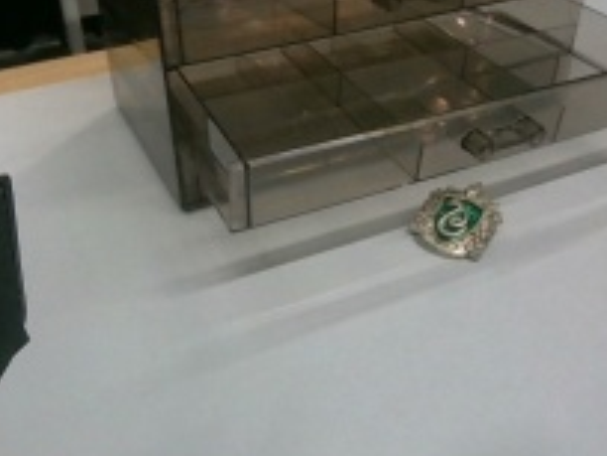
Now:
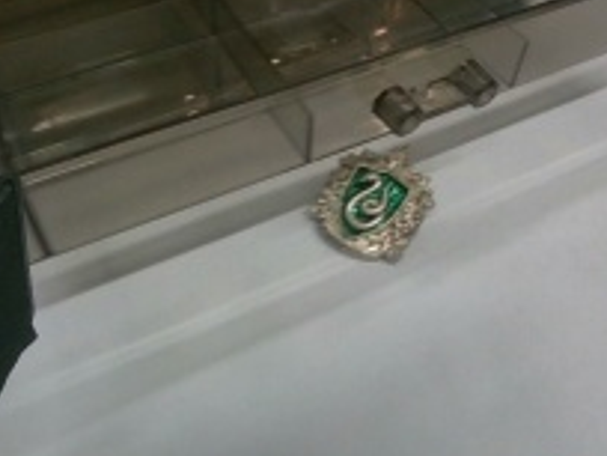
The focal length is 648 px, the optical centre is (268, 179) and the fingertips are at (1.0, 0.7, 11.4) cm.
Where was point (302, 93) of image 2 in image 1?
[416, 128]
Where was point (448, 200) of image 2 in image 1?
[512, 221]
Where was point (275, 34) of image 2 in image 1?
[381, 106]
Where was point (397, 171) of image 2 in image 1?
[473, 199]
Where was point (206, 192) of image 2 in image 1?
[345, 196]
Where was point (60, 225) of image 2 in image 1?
[258, 204]
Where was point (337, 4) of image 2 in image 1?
[423, 89]
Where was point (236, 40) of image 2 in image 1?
[357, 107]
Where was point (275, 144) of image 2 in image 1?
[390, 169]
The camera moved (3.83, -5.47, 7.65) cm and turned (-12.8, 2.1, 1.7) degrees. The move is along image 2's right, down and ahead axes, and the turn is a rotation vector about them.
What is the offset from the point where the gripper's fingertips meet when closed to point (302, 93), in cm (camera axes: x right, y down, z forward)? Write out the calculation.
In image 1: (416, 128)
Lens distortion: small
Corrected for the turn = (416, 128) rotated by (12.8, -2.1, -1.7) degrees = (393, -26)
Shift in y = -26 - 93 = -119 px
Pixels from centre = -26 - 179 = -205 px
Depth = (focal length * move down - pixels from centre * move ahead) / shift = (648 * (-5.47) - (-205) * 7.65) / (-119) = (-3544.56 - (-1568.25)) / (-119) = -1976.31 / (-119) = 16.6 cm
Right of the camera = (x - centre x) * depth / focal length = (302 - 268) * 16.6 / 648 = 0.9 cm
Down from the camera = (y - centre y) * depth / focal length = (93 - 179) * 16.6 / 648 = -2.2 cm
Offset = (right, down, depth) - fingertips = (0.9, -2.2, 16.6) - (1.0, 0.7, 11.4) = (-0.1, -2.9, 5.2) cm
Would closing now pinch that exact spot? no
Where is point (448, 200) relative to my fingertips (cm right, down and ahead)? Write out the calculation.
In image 1: (512, 221)
Lens distortion: small
Corrected for the turn = (512, 221) rotated by (12.8, -2.1, -1.7) degrees = (487, 69)
Shift in y = 69 - 200 = -131 px
Pixels from centre = 69 - 179 = -110 px
Depth = (focal length * move down - pixels from centre * move ahead) / shift = (648 * (-5.47) - (-110) * 7.65) / (-131) = (-3544.56 - (-841.5)) / (-131) = -2703.06 / (-131) = 20.6 cm
Right of the camera = (x - centre x) * depth / focal length = (448 - 268) * 20.6 / 648 = 5.7 cm
Down from the camera = (y - centre y) * depth / focal length = (200 - 179) * 20.6 / 648 = 0.7 cm
Offset = (right, down, depth) - fingertips = (5.7, 0.7, 20.6) - (1.0, 0.7, 11.4) = (4.7, 0.0, 9.2) cm
Would closing now pinch that exact spot? no
